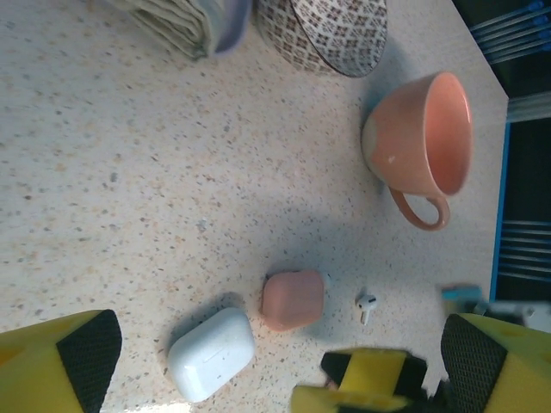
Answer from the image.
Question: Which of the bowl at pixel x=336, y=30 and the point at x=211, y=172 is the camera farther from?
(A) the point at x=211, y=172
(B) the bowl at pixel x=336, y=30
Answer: B

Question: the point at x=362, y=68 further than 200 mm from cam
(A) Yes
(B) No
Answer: A

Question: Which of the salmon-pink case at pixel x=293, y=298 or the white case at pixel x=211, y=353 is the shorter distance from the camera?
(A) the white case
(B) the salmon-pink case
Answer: A

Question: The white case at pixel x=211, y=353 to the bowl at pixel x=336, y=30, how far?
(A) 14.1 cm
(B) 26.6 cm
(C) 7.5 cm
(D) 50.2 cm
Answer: B

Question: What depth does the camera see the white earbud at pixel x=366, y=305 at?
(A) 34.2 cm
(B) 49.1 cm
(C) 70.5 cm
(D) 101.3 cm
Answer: A

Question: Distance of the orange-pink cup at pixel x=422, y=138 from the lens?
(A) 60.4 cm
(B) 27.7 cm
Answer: B

